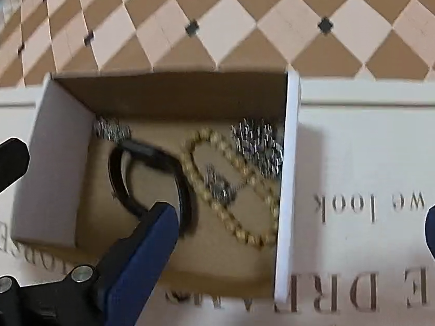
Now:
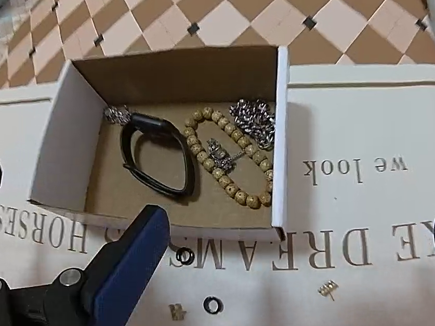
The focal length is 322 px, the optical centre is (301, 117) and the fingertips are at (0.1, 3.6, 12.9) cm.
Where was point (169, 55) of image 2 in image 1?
[161, 76]
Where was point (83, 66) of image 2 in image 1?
[66, 82]
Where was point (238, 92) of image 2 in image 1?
[241, 111]
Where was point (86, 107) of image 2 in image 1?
[72, 122]
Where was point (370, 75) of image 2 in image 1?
[393, 94]
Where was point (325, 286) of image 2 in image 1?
out of view
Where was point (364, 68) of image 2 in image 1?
[386, 85]
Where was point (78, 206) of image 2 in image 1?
[67, 235]
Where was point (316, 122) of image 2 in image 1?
[329, 149]
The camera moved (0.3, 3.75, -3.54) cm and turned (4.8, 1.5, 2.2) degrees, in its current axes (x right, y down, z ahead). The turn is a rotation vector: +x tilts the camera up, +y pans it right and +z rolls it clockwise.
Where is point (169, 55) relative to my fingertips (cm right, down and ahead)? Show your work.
Match in image 1: (161, 76)
Lens distortion: large, but it has little effect on this depth
Corrected for the turn = (161, 76) rotated by (-4.8, -1.5, -2.2) degrees = (151, 108)
Disparity in y = 108 - 55 = 53 px
Pixels from centre = 108 - 117 = -9 px
Depth = (focal length · move down - pixels from centre · move ahead) / disparity = (322 · 3.75 - (-9) · (-3.54)) / 53 = (1207.5 - 31.86) / 53 = 1175.64 / 53 = 22.2 cm
Right of the camera ≈ -9.9 cm
Down from the camera ≈ -4.6 cm
Offset = (right, down, depth) - fingertips = (-9.9, -4.6, 22.2) - (0.1, 3.6, 12.9) = (-10.0, -8.2, 9.3) cm
Between the fingers? no
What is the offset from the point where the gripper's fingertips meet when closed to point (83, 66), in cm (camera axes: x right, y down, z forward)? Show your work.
Match in image 1: (66, 82)
Lens distortion: too large to triangulate
Depth by eye ≈ 21.5 cm
Right of the camera ≈ -17.6 cm
Down from the camera ≈ -4.1 cm
Offset = (right, down, depth) - fingertips = (-17.6, -4.1, 21.5) - (0.1, 3.6, 12.9) = (-17.7, -7.7, 8.6) cm
Between the fingers? no
